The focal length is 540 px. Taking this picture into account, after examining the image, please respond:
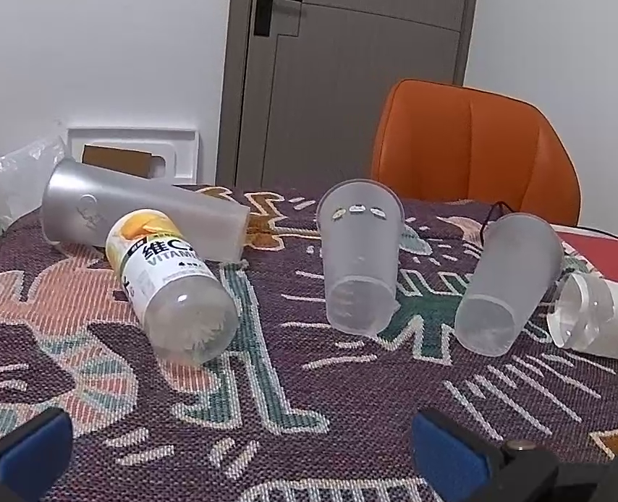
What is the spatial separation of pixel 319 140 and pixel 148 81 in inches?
24.87

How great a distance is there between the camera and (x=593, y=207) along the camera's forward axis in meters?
1.276

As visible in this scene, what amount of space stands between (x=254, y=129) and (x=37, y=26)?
83.6 centimetres

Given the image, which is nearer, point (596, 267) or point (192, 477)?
point (192, 477)

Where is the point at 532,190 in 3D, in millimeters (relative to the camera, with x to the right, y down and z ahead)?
(453, -125, 1017)

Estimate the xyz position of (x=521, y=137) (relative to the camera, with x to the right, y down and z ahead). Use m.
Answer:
(0.433, -0.231, 1.018)

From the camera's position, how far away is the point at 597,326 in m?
0.413

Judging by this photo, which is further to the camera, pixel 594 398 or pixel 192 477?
pixel 594 398

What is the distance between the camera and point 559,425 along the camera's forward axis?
34.2cm

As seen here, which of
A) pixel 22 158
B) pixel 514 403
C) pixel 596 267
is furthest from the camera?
pixel 22 158

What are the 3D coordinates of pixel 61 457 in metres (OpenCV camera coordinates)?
(-0.061, 0.051, 0.116)

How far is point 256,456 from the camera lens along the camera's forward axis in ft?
0.933

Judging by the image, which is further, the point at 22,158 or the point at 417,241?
the point at 22,158

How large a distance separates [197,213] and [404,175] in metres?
0.541

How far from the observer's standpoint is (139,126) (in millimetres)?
1741

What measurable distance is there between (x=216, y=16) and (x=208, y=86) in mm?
242

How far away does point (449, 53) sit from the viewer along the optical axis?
1865 mm

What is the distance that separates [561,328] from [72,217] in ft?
1.464

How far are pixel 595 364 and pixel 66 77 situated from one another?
1.732m

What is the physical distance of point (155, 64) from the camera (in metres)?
1.671

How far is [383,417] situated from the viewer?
0.333 m

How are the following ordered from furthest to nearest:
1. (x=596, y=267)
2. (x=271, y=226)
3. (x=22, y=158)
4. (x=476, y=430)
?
(x=22, y=158)
(x=596, y=267)
(x=271, y=226)
(x=476, y=430)

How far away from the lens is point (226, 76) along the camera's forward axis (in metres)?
1.741
